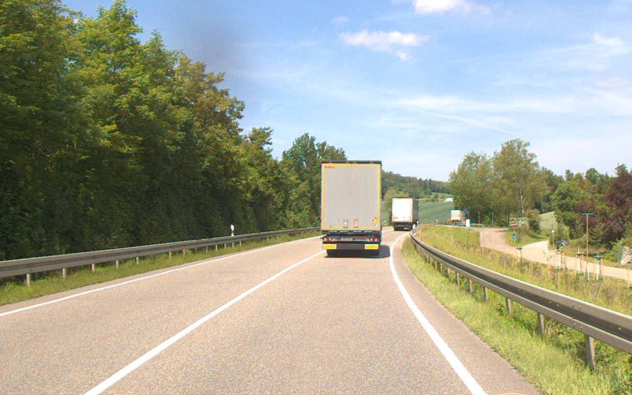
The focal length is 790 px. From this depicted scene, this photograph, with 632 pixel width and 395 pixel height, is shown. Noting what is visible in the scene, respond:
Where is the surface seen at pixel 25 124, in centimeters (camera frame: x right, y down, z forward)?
(-858, -206, 2391)

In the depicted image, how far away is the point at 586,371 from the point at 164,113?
92.5ft

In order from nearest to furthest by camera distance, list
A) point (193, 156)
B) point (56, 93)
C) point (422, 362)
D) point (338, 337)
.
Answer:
point (422, 362), point (338, 337), point (56, 93), point (193, 156)

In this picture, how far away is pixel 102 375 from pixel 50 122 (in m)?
19.8

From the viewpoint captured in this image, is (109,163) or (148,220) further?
(148,220)

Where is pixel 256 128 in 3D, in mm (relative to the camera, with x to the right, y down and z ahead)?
(-4711, -5235, 63749)

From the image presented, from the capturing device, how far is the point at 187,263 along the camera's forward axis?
92.6 ft

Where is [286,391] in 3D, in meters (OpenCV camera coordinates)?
(-0.26, 1.68, 7.10)

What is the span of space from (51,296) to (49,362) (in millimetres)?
8099

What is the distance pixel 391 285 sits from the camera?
18.8 m

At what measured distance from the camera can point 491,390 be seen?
23.5 ft

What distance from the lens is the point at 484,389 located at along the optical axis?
721 centimetres

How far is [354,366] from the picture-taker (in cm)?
839

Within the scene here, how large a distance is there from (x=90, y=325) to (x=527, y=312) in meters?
6.48

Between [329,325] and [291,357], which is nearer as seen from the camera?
[291,357]

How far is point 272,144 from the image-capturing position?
6361cm

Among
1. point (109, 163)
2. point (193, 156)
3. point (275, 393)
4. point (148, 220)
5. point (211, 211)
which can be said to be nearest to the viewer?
point (275, 393)

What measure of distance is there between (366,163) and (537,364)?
24825mm

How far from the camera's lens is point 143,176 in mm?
36025

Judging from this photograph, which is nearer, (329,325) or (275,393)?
(275,393)

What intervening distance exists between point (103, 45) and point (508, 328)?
86.1ft

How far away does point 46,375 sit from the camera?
7.90 meters

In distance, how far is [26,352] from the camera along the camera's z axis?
30.8 feet
